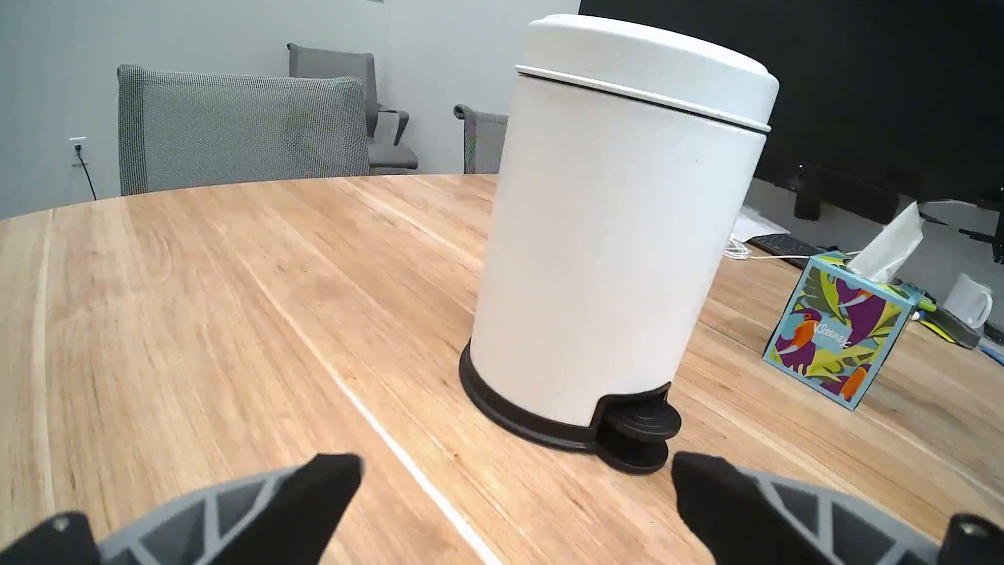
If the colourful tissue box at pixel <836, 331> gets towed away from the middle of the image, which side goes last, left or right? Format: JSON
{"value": "left"}
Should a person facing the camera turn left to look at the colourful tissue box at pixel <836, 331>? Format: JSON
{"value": "yes"}
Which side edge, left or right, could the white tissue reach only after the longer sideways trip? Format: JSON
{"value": "left"}
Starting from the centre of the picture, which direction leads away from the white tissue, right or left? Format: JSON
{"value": "left"}
